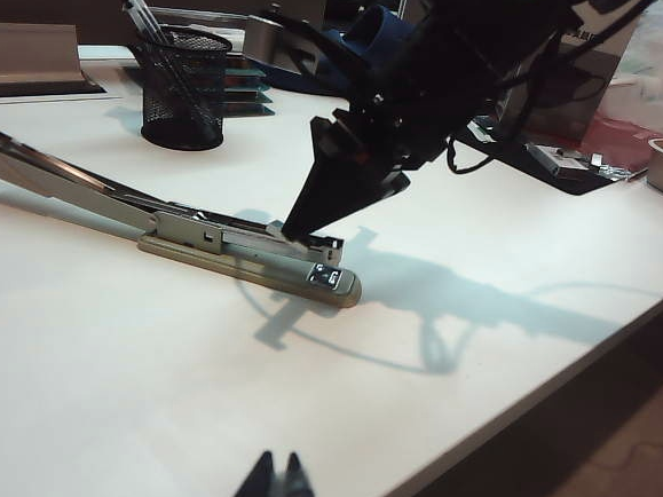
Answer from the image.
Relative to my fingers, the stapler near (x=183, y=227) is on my left.
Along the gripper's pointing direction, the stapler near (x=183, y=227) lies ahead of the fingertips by 26.7 cm.
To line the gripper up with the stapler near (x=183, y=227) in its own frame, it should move 9.6 cm left and 7.6 cm down.
